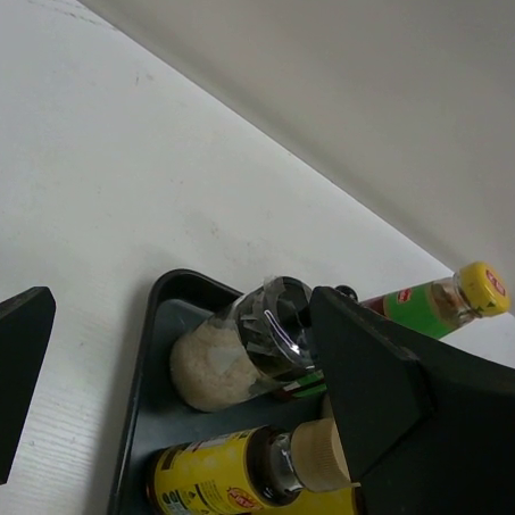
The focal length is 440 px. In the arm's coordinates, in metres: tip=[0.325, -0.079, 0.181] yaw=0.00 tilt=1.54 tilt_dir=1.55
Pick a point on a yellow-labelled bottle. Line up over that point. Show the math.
Yellow-labelled bottle: at (225, 480)
Going straight down, the gripper lands at: (24, 418)
Error right in the image ≈ 0.081 m
Error up in the image ≈ -0.037 m
Image right, in the arm's axes = (cos(yaw), sin(yaw)) = (cos(0.00), sin(0.00)) = (1.000, 0.000)
Image up, in the arm's axes = (-sin(yaw), cos(yaw)) = (0.000, 1.000)
Move = error right * image right + error up * image up = 0.081 * (1.000, 0.000) + (-0.037) * (0.000, 1.000) = (0.081, -0.037) m
Target = tip + move = (0.325, -0.079) + (0.081, -0.037) = (0.406, -0.116) m
Length of the move = sqrt(0.081^2 + (-0.037)^2) = 0.089 m
Already lined up (within 0.02 m)? 0.089 >= 0.02, so no
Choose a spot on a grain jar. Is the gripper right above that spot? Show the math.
Grain jar: at (231, 356)
Going straight down, the gripper lands at: (24, 418)
Error right in the image ≈ 0.097 m
Error up in the image ≈ 0.036 m
Image right, in the arm's axes = (cos(yaw), sin(yaw)) = (cos(0.00), sin(0.00)) = (1.000, 0.000)
Image up, in the arm's axes = (-sin(yaw), cos(yaw)) = (0.000, 1.000)
Move = error right * image right + error up * image up = 0.097 * (1.000, 0.000) + 0.036 * (0.000, 1.000) = (0.097, 0.036) m
Target = tip + move = (0.325, -0.079) + (0.097, 0.036) = (0.422, -0.043) m
Length of the move = sqrt(0.097^2 + 0.036^2) = 0.103 m
Lined up (within 0.02 m)? 0.103 >= 0.02, so no
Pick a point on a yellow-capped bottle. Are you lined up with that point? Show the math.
Yellow-capped bottle: at (440, 299)
Going straight down, the gripper lands at: (24, 418)
Error right in the image ≈ 0.189 m
Error up in the image ≈ 0.061 m
Image right, in the arm's axes = (cos(yaw), sin(yaw)) = (cos(0.00), sin(0.00)) = (1.000, 0.000)
Image up, in the arm's axes = (-sin(yaw), cos(yaw)) = (0.000, 1.000)
Move = error right * image right + error up * image up = 0.189 * (1.000, 0.000) + 0.061 * (0.000, 1.000) = (0.189, 0.061) m
Target = tip + move = (0.325, -0.079) + (0.189, 0.061) = (0.514, -0.018) m
Length of the move = sqrt(0.189^2 + 0.061^2) = 0.199 m
Lined up (within 0.02 m)? 0.199 >= 0.02, so no
